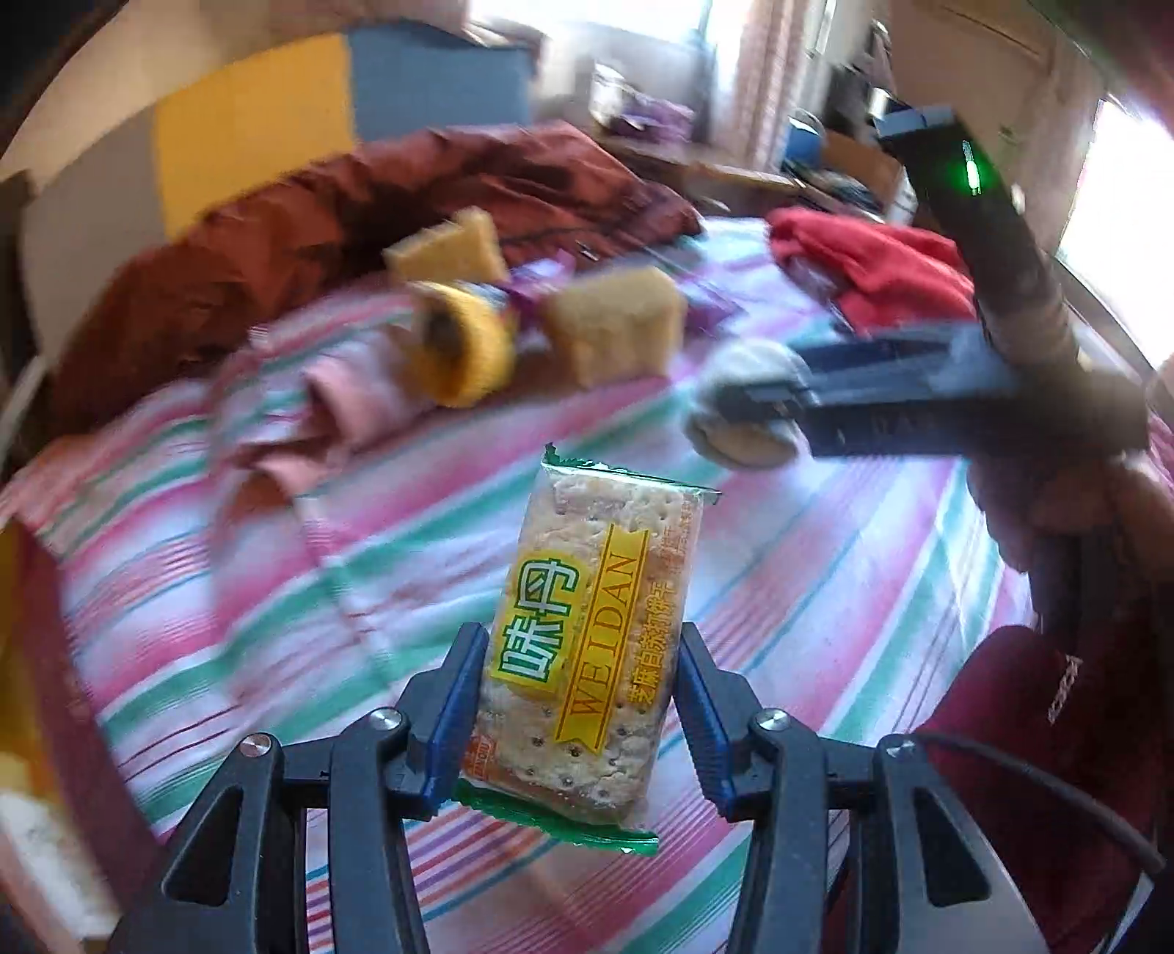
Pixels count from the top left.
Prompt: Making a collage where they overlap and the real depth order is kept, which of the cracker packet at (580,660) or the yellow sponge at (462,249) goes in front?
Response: the cracker packet

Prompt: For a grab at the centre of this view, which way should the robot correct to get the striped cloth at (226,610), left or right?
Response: left

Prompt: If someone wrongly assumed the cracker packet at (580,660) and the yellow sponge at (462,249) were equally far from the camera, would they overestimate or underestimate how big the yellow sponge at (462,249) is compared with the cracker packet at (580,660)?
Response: underestimate

